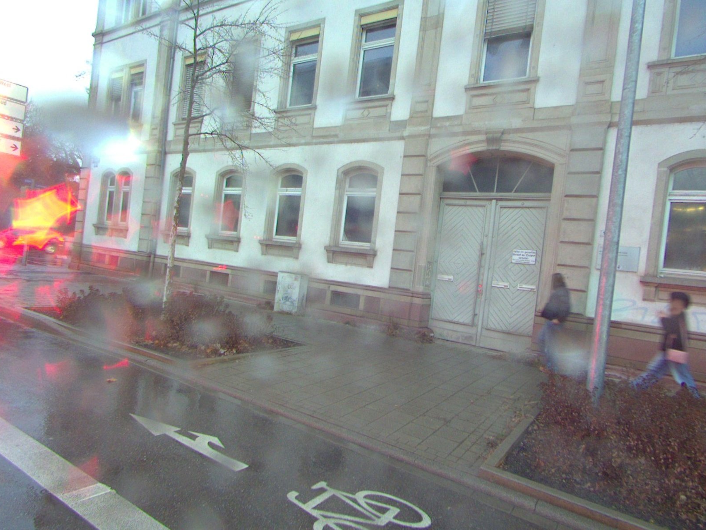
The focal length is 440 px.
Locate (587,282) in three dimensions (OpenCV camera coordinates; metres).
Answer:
(4.32, 0.31, 7.85)

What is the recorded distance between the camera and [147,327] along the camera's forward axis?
23.5ft

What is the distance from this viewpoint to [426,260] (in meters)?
9.80

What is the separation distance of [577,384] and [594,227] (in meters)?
3.89

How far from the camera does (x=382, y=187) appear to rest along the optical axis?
34.5ft

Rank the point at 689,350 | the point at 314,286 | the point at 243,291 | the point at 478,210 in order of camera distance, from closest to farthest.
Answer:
the point at 689,350 → the point at 478,210 → the point at 314,286 → the point at 243,291

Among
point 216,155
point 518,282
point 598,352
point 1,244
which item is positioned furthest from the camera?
point 1,244

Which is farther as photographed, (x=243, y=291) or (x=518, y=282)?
(x=243, y=291)

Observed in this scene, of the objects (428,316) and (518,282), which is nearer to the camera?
(518,282)

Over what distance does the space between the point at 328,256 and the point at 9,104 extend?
1164 centimetres

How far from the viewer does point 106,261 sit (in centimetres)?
1698

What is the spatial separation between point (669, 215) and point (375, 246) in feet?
19.5

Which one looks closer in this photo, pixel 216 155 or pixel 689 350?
pixel 689 350

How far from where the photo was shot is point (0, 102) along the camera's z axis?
1421 cm

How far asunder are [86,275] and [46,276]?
5.58 feet

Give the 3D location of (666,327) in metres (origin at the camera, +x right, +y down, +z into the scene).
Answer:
(4.46, 0.86, 5.99)

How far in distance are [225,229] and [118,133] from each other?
6.87 metres

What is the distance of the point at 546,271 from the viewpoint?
27.4ft

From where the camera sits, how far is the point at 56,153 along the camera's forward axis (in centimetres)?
1520

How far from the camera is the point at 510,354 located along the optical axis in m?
8.26

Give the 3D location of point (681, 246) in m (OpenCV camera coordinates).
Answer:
(5.70, -0.31, 7.32)

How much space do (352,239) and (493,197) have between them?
3607 millimetres

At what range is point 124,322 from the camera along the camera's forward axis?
7.13 m
